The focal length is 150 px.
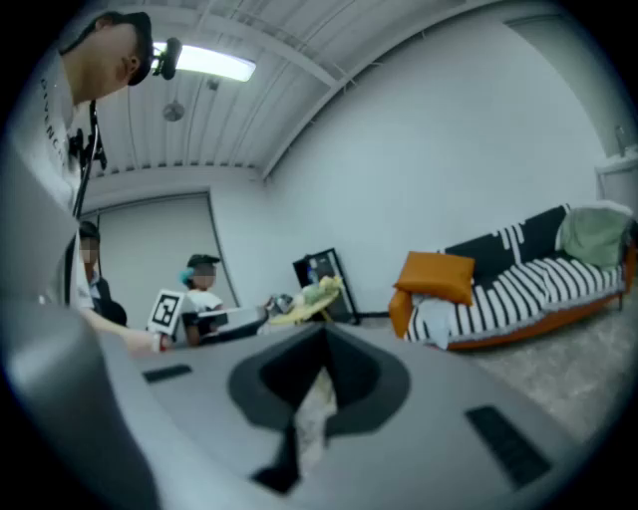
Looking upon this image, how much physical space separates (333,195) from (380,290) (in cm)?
123.4

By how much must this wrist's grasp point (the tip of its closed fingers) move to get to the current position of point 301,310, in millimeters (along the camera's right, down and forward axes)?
(-120, 307, 756)

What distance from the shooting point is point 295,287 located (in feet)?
7.836

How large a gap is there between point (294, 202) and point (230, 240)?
3.579ft

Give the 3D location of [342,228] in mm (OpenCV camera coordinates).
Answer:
(235, -264, 1760)

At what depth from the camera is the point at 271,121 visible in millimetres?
1571

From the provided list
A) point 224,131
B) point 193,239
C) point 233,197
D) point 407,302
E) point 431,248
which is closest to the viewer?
point 407,302

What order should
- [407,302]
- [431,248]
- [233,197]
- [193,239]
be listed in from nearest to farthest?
[407,302] → [431,248] → [193,239] → [233,197]

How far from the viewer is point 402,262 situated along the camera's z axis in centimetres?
136.9

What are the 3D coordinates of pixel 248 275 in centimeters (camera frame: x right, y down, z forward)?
(-102.8, 34.4, 194.4)

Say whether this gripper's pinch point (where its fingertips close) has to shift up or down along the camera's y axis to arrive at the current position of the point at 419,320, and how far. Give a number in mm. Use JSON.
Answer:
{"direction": "down", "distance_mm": 379}

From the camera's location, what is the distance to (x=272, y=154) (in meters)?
2.093

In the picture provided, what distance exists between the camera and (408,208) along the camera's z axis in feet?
4.035

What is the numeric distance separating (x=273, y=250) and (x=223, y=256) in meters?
0.749

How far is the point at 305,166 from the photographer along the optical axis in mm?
1938

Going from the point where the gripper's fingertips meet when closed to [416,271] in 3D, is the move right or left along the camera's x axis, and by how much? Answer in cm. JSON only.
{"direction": "right", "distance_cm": 64.1}

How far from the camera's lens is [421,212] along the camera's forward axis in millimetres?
1161

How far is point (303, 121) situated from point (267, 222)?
158.5cm

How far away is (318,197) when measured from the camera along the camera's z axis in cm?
190.1

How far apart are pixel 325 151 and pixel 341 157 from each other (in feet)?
0.897

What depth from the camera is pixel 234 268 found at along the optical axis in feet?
6.050

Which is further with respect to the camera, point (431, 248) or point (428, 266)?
point (431, 248)

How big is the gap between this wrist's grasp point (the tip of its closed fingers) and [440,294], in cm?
98.8

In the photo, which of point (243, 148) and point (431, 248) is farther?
point (243, 148)

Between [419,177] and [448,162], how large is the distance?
0.280 meters

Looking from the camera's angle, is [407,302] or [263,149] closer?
[407,302]

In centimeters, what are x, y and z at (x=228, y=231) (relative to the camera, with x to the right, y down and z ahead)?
(-132.3, -27.0, 190.3)
